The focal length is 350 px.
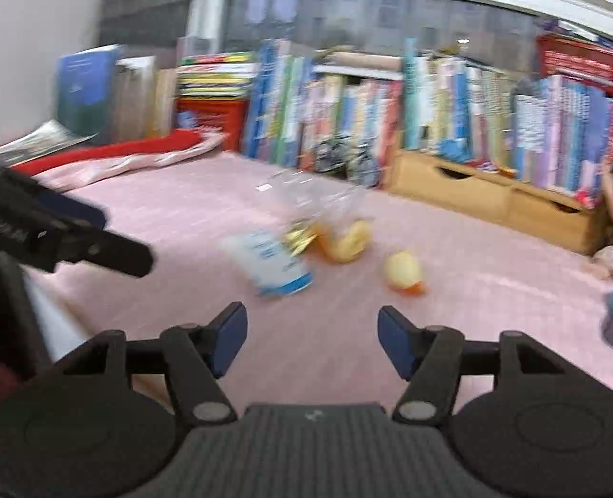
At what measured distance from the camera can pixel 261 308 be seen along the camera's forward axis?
11.95 inches

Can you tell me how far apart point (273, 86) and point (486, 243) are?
0.58 metres

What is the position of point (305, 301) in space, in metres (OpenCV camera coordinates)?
(-0.001, 0.048, 0.320)

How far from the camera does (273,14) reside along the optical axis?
98.7 centimetres

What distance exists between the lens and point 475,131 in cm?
65.2

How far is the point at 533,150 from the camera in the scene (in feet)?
1.84

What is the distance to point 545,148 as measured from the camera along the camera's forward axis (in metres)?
0.55

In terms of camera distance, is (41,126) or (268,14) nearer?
(41,126)

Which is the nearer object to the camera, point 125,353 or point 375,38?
point 125,353

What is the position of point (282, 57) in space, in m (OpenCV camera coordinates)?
(-0.058, -0.434, 0.721)

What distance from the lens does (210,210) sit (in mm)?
483

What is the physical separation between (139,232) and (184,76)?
633 millimetres

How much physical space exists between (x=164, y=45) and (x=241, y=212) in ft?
2.73

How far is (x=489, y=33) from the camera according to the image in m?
0.72

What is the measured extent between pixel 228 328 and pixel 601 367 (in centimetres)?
35.5

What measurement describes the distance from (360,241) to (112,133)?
0.63 m

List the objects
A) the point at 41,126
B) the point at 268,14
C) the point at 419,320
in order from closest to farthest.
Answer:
the point at 419,320, the point at 41,126, the point at 268,14

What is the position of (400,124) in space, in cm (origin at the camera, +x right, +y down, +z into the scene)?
(19.4, -25.7, 68.4)

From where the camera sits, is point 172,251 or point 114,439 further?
point 172,251

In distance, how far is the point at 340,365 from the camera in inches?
9.86

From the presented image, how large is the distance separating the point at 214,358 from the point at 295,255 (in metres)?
0.30

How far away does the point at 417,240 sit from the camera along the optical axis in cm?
47.8

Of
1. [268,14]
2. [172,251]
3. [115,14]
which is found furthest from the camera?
[268,14]
